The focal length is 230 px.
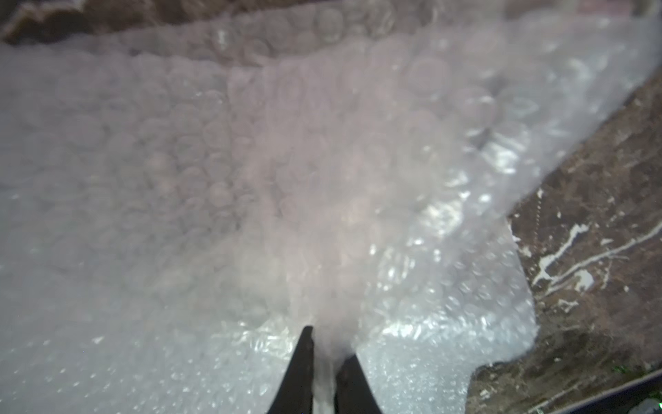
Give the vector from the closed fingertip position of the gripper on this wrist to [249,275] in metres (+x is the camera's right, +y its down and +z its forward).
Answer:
(-0.038, -0.017, 0.025)

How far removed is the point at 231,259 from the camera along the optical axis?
0.379 feet

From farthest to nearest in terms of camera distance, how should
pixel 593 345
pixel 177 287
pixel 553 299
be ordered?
pixel 593 345 > pixel 553 299 > pixel 177 287

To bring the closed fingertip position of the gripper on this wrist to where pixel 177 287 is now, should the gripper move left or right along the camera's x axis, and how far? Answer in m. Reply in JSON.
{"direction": "left", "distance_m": 0.073}

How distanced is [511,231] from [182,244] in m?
0.189

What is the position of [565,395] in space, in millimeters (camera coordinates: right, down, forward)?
(258, 187, 245)

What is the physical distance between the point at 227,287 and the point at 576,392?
1.232 ft

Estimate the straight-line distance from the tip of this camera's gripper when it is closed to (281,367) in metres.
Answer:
0.065

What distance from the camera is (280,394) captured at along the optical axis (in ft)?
0.202

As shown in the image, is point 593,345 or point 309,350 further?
point 593,345

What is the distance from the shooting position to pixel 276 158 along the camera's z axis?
10.2 centimetres

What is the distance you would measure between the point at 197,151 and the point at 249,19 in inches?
1.98

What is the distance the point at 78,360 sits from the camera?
0.386 feet

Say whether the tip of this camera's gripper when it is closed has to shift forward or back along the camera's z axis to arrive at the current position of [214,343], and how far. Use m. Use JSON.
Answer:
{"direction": "forward", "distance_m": 0.034}

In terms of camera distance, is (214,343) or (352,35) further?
(214,343)

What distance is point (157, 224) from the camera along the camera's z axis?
4.06 inches

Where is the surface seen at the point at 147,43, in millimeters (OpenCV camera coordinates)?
(-61, -53, 80)

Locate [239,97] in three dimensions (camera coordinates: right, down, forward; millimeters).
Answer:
(-33, -40, 92)

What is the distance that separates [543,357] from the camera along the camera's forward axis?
21.0 cm

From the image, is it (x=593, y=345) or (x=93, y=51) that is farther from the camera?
(x=593, y=345)

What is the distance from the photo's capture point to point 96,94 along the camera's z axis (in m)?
0.082

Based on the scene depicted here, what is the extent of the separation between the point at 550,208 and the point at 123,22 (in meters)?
0.228

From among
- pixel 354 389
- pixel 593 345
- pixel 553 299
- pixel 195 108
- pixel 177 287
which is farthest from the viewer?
pixel 593 345

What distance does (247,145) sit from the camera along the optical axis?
9.8 centimetres

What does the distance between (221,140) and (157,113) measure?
0.078 ft

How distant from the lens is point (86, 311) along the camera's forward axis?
110 millimetres

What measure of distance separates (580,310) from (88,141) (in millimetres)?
339
